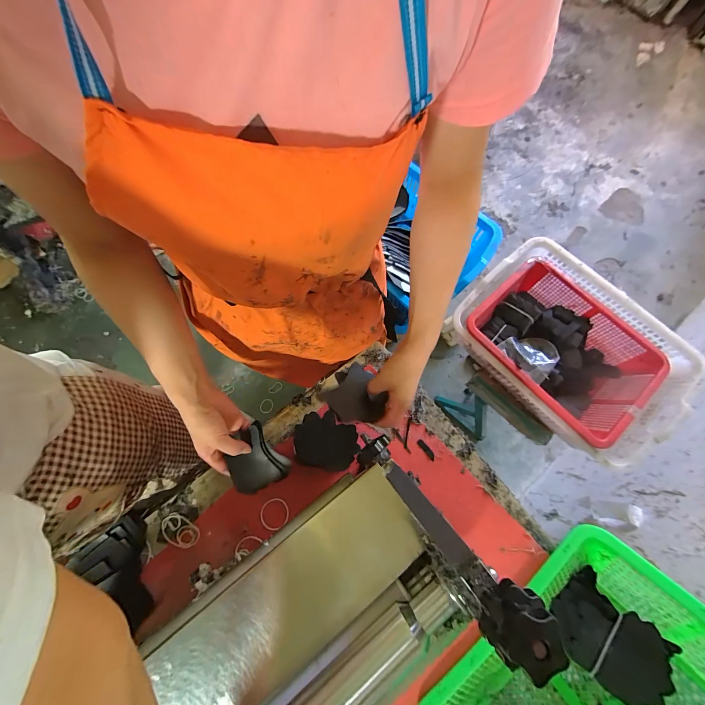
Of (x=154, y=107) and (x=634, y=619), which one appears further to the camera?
(x=634, y=619)

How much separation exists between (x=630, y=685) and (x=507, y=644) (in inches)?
16.41

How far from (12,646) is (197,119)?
0.851 ft

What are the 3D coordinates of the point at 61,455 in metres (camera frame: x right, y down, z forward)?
(-0.333, 0.118, 0.345)

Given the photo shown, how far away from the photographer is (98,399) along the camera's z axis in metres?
0.40

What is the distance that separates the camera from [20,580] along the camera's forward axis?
0.460 ft

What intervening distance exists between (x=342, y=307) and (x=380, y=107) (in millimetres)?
262

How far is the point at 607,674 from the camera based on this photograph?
0.41 m

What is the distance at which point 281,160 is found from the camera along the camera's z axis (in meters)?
0.17

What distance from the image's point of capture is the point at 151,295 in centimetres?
36.3

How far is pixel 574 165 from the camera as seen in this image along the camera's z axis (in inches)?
62.05

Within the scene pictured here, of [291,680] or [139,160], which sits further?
[291,680]

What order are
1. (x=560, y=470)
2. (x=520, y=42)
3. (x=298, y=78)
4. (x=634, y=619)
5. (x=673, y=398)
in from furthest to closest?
1. (x=560, y=470)
2. (x=673, y=398)
3. (x=634, y=619)
4. (x=520, y=42)
5. (x=298, y=78)

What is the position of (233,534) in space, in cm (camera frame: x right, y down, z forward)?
(-19.0, 29.0, 48.1)

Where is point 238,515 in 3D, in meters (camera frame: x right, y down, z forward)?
(-0.185, 0.265, 0.490)

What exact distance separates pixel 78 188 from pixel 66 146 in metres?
0.12

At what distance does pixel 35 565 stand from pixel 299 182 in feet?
0.81

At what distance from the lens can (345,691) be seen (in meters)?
0.26

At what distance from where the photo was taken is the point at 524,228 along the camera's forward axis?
151.6 centimetres

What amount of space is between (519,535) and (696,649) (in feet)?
0.72

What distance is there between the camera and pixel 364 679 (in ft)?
0.86

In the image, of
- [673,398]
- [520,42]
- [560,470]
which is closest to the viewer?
[520,42]
